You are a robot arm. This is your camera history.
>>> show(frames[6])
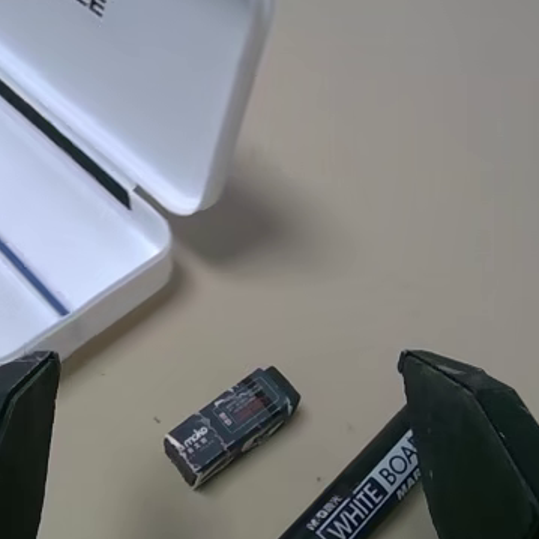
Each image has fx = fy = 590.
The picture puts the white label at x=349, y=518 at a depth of 16 centimetres.
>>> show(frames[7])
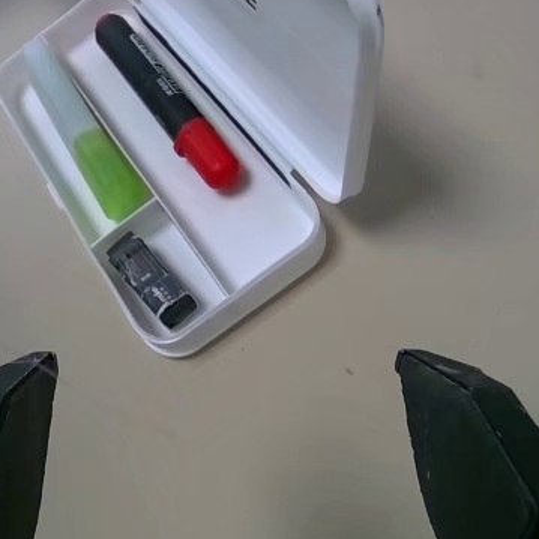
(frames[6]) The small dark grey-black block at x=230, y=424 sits 18 centimetres from the camera.
